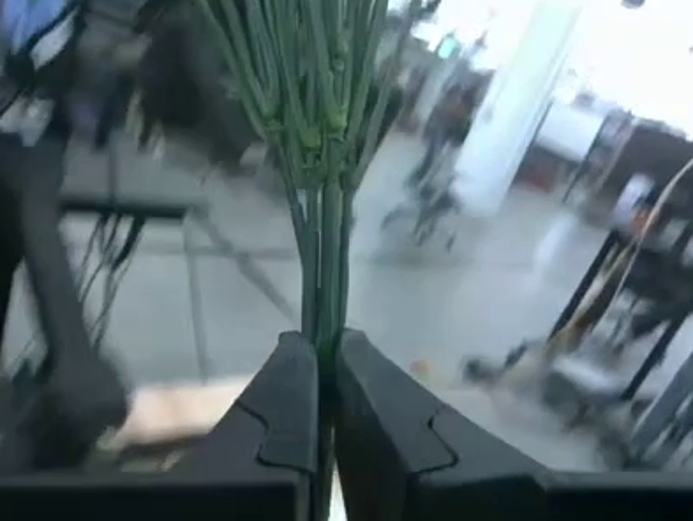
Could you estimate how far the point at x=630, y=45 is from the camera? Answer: It's 435 centimetres away.
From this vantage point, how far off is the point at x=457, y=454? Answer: 6 centimetres, roughly.
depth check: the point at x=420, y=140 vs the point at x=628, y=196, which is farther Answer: The point at x=420, y=140, I'd say.
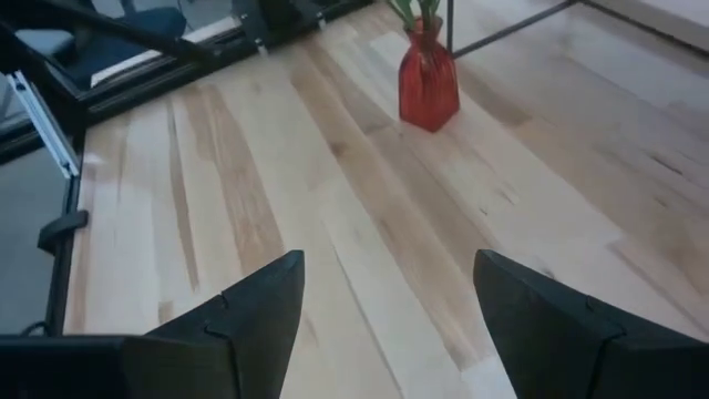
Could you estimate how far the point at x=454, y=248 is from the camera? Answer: It's 31 centimetres away.
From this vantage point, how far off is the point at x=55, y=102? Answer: 52 centimetres, roughly.
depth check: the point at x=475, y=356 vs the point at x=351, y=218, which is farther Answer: The point at x=351, y=218, I'd say.
